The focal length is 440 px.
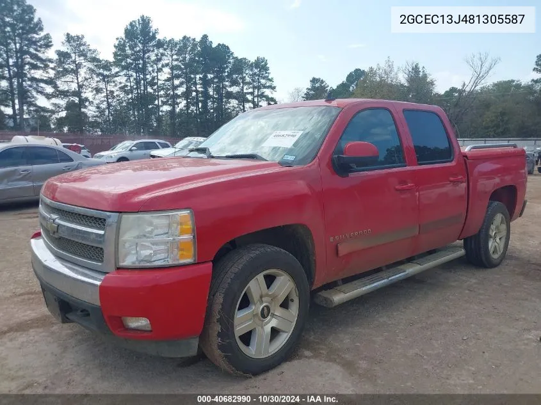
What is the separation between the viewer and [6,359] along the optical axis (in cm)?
316

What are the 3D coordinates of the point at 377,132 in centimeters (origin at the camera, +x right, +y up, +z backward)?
(96, 63, -391)

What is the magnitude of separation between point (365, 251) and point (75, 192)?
2260 millimetres

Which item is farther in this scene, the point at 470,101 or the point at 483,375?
the point at 470,101

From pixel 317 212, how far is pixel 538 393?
1.81 m

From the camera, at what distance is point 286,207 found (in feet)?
9.80

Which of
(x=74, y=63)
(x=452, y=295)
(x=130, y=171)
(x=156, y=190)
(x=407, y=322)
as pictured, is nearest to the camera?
(x=156, y=190)

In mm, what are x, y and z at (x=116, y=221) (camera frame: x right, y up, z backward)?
(-884, -110, -2496)

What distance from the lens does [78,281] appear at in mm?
2604

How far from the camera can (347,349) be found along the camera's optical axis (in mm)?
3316

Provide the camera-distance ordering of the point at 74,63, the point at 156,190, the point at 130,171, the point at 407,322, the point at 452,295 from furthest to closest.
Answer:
the point at 74,63 → the point at 452,295 → the point at 407,322 → the point at 130,171 → the point at 156,190

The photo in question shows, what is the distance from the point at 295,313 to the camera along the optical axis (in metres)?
3.10

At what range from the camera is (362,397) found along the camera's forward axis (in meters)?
2.69

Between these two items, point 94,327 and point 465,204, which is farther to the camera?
point 465,204

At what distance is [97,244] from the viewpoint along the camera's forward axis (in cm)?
258

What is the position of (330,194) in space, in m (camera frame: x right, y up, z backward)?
(0.45, 0.06, -3.28)

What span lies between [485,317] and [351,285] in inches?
51.9

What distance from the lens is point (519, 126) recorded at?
2012 inches

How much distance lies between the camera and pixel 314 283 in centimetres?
334

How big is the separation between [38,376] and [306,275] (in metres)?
1.96

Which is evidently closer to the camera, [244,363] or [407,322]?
[244,363]

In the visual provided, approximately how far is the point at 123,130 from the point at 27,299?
52185 millimetres

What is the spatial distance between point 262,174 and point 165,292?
3.34 feet
